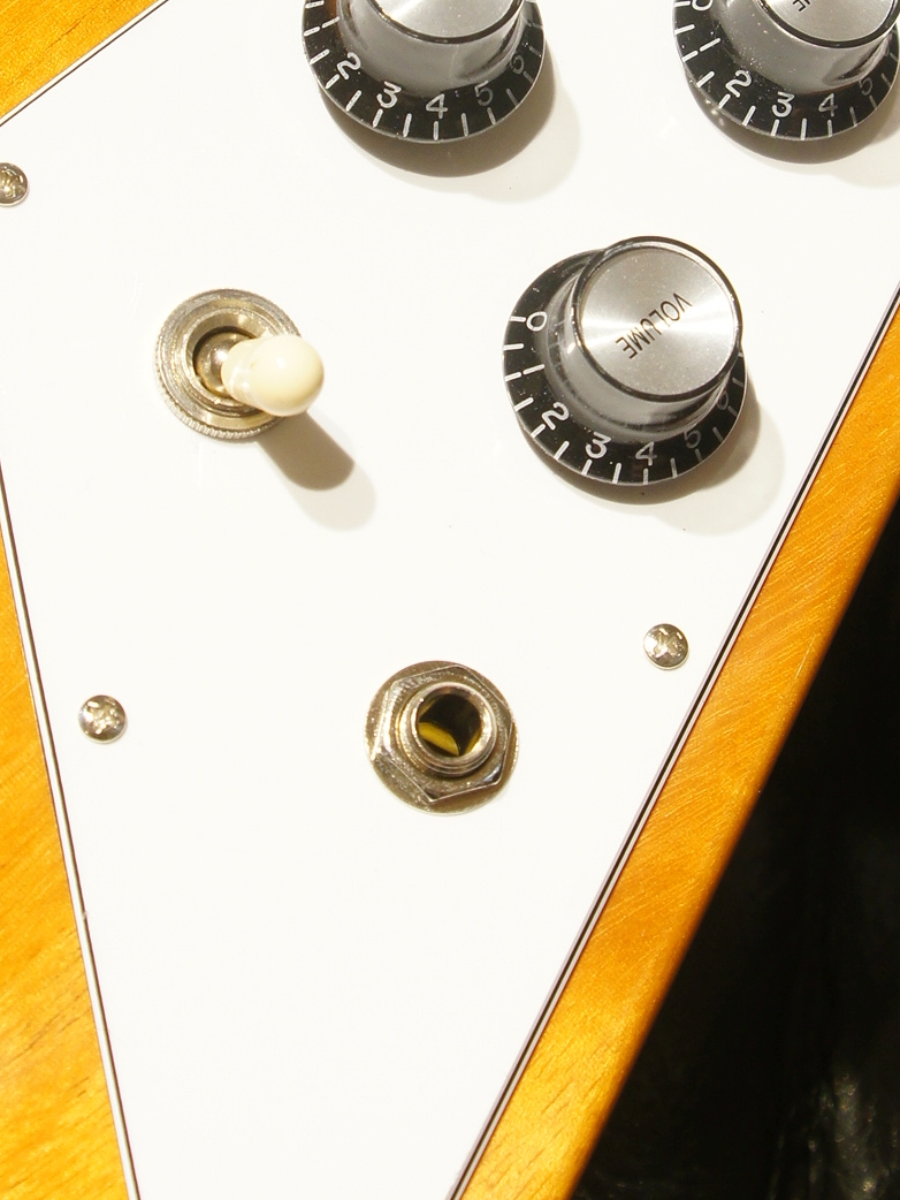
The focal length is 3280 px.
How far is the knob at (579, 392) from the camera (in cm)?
33.6
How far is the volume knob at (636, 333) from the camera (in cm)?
33.6
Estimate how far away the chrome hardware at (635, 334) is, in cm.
33.6
